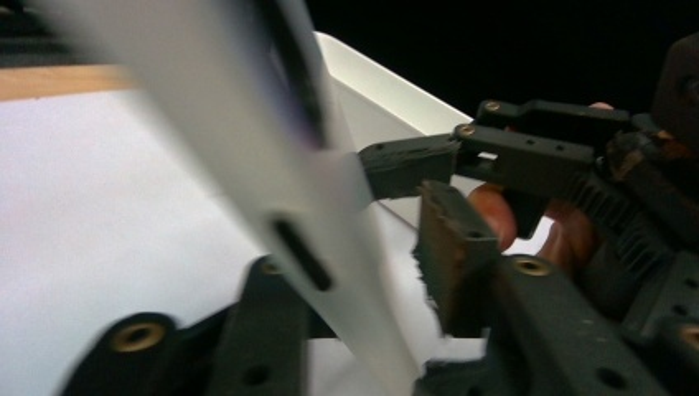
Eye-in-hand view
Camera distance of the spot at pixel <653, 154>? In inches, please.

4.8 inches

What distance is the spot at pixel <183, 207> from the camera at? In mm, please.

287 millimeters

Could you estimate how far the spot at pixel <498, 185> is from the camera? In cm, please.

13.8 centimeters

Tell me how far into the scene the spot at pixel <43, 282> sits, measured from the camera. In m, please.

0.209 meters

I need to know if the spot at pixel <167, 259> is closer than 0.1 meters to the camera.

no

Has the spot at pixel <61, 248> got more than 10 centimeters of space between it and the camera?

yes

